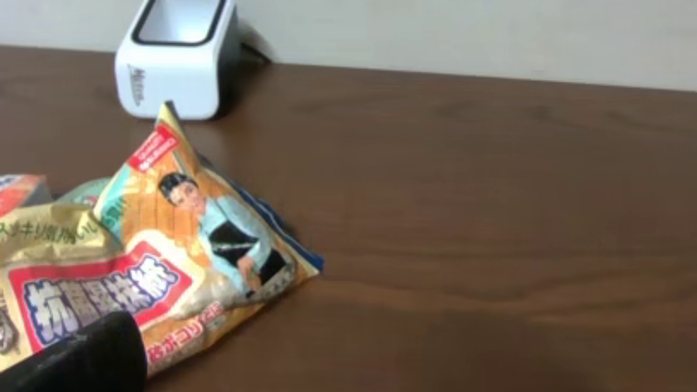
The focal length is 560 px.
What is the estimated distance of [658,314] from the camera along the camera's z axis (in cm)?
30.2

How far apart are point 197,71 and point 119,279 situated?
0.24m

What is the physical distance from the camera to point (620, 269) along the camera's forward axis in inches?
13.11

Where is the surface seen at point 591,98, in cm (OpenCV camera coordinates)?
(24.5, -9.8, 52.9)

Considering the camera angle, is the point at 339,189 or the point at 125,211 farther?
the point at 339,189

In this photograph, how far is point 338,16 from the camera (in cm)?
57.1

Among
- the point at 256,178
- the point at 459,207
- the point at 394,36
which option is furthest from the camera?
the point at 394,36

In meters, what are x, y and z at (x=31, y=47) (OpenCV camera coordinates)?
(-0.352, -0.168, 0.655)

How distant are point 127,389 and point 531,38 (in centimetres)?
53.8

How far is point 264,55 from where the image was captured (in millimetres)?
611

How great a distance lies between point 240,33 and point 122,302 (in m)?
0.39

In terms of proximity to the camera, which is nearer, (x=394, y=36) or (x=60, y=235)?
(x=60, y=235)

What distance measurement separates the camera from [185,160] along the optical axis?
304mm

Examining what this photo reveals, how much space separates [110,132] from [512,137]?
13.51 inches

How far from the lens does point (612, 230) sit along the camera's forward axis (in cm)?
36.4

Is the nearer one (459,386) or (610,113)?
(459,386)

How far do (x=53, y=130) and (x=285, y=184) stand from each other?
22.0 centimetres

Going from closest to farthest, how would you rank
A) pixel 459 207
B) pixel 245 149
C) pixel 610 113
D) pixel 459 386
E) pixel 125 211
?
pixel 459 386
pixel 125 211
pixel 459 207
pixel 245 149
pixel 610 113

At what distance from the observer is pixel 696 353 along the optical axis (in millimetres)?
279

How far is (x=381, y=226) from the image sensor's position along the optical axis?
37.7 centimetres

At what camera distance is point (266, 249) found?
307 mm

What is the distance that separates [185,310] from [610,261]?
9.86 inches

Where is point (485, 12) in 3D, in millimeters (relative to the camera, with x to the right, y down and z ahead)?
(139, -185, 539)
